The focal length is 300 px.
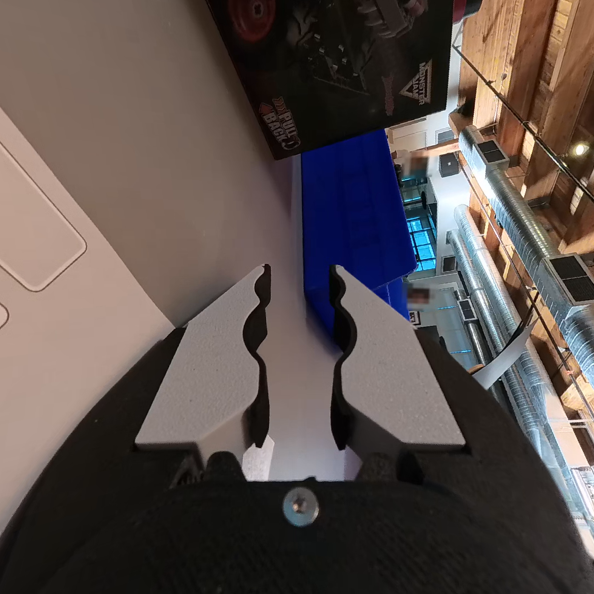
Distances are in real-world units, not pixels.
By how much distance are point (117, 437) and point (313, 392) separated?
0.216 m

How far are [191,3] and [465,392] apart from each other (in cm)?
22.0

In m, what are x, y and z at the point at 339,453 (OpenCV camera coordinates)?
(0.045, 0.166, 0.324)

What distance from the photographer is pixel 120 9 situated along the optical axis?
10.7cm

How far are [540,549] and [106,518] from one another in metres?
0.071

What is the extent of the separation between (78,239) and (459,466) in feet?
0.328

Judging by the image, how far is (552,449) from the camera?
437.6 centimetres

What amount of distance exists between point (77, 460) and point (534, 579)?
7.8cm

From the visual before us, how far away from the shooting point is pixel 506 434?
0.064 metres

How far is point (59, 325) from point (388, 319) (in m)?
0.087

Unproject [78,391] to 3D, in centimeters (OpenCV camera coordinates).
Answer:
(-5.1, 2.2, 7.1)

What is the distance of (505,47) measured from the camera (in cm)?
471.7

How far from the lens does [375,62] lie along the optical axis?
0.663 feet

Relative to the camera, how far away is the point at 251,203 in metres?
0.198

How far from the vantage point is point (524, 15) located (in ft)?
12.825

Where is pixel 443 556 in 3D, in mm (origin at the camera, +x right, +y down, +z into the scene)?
(21, 38, 45)

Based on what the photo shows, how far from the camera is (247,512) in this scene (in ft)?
0.161

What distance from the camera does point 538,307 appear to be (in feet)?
15.597
